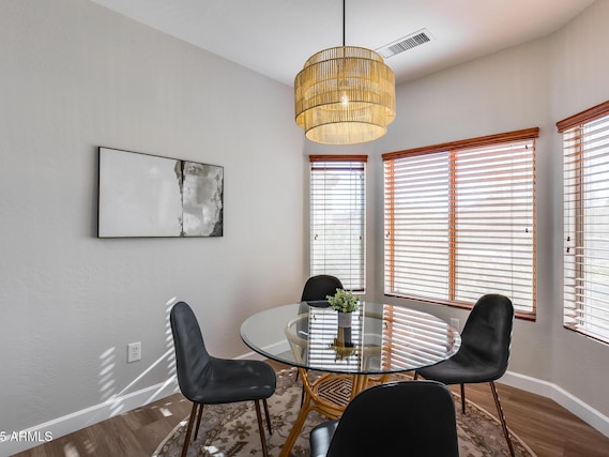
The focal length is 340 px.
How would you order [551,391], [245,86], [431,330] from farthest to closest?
1. [245,86]
2. [551,391]
3. [431,330]

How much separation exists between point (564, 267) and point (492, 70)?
5.66 feet

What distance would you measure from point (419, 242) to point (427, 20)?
1891mm

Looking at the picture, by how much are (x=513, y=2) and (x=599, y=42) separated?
632mm

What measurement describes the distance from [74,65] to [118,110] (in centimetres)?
34

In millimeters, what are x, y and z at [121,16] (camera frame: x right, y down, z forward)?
(-1273, -1479, 2456)

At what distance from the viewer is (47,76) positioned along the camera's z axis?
2.16 meters

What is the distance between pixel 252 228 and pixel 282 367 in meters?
1.32

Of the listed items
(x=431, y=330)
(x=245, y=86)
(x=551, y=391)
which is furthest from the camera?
(x=245, y=86)

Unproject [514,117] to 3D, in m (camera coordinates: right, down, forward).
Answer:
(1.74, -0.92, 2.77)

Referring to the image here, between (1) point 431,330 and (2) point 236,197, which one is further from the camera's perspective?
(2) point 236,197

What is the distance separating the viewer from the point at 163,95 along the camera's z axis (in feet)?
8.82

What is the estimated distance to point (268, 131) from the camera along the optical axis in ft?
11.2

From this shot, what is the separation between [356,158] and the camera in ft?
12.0

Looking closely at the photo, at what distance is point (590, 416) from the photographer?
221 centimetres

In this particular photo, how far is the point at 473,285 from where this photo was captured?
9.85 feet

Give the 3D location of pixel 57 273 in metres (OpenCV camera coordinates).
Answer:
(-1.53, 0.28, 2.20)

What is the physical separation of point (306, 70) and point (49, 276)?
77.7 inches

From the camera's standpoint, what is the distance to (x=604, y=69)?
216 cm

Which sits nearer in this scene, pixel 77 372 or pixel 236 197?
pixel 77 372

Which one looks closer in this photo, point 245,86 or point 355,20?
point 355,20

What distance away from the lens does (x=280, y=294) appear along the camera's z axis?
11.6 ft

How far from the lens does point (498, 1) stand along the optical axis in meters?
2.19
